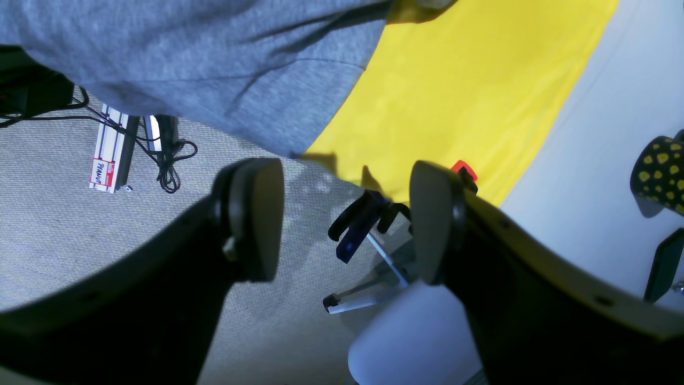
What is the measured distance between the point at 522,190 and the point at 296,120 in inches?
10.39

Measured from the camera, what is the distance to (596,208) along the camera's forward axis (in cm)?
37.9

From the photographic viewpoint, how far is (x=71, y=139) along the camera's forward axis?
31.31 inches

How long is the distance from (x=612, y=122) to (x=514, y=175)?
0.135 metres

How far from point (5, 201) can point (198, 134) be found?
1.848 feet

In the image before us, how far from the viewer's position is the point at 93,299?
52mm

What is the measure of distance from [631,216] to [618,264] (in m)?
0.091

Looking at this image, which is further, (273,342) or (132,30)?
(273,342)

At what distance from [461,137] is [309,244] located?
92.4 centimetres

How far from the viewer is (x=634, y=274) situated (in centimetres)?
47.5

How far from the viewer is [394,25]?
22.4 centimetres

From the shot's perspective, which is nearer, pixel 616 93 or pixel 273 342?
pixel 616 93

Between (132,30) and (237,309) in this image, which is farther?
(237,309)

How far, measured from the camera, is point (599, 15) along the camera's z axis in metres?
0.264

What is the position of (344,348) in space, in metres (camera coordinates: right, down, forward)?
(0.009, 0.751, 1.412)

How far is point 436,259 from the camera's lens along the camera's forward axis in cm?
8.9

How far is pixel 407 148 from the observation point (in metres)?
0.268

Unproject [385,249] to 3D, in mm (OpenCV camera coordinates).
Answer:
(179, 236, 1225)

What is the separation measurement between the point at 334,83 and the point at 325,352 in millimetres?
1444

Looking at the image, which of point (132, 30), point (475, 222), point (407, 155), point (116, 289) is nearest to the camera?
point (116, 289)

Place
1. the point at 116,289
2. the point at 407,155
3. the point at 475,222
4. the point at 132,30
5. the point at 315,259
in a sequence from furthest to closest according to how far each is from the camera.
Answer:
the point at 315,259, the point at 407,155, the point at 132,30, the point at 475,222, the point at 116,289

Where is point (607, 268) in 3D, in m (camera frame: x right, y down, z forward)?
(0.410, 0.116, 0.447)

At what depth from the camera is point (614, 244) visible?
1.394 ft
